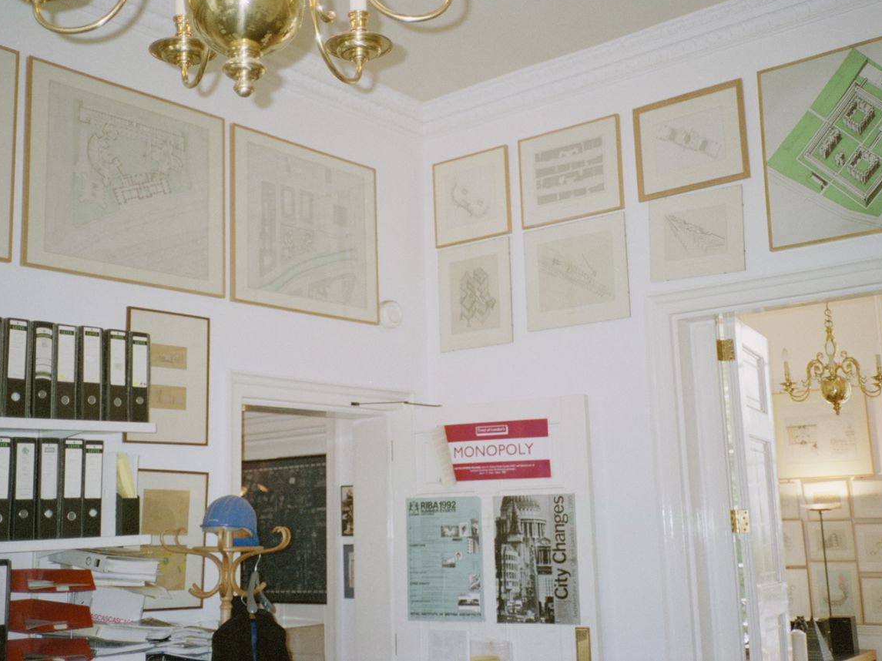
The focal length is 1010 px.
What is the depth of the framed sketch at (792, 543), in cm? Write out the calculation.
Edges: (792, 520), (796, 566)
Physical size ≈ 40.2 cm
Apparent size = √((796 − 792)² + (566 − 520)²) = 46 px
Distance from the camera = focal length × physical size / apparent size = 1010 × 40.2 / 46 = 882.7 cm
